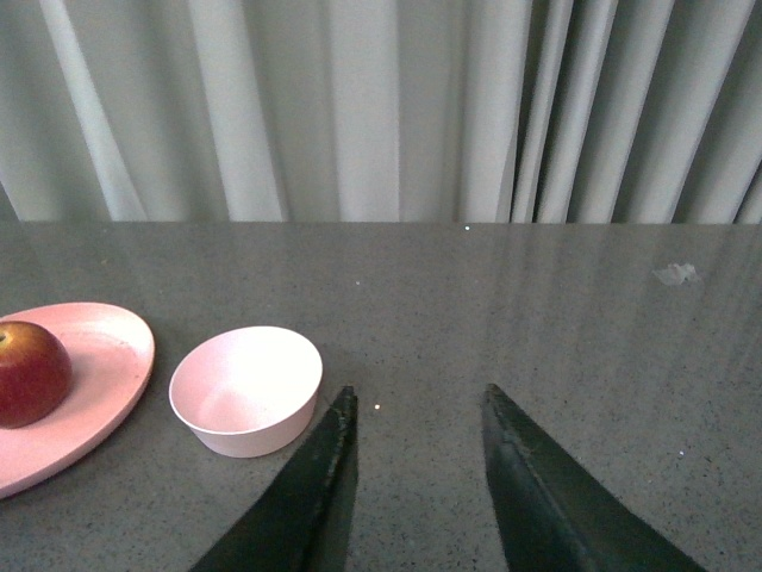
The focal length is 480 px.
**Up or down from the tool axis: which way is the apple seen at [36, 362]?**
Down.

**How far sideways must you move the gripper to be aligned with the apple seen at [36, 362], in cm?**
Left 28.6 centimetres.

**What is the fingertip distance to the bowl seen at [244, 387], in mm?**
352 millimetres.

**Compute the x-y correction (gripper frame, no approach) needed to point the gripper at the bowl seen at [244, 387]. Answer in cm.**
Left 13.0 centimetres, down 21.5 centimetres.

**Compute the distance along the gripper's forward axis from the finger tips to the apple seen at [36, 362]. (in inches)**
8.7 inches.

